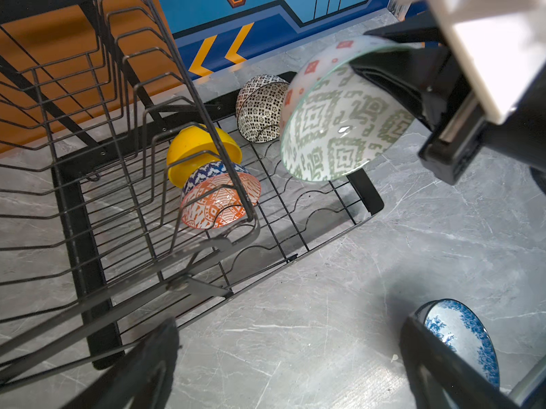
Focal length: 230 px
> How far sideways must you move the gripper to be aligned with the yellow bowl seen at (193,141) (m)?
About 0.126 m to the left, I think.
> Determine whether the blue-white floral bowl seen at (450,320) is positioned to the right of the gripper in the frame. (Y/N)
Y.
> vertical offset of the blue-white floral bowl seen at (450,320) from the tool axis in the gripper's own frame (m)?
Go 0.198 m down.
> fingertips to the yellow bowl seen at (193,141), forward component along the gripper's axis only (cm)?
24.6 cm.
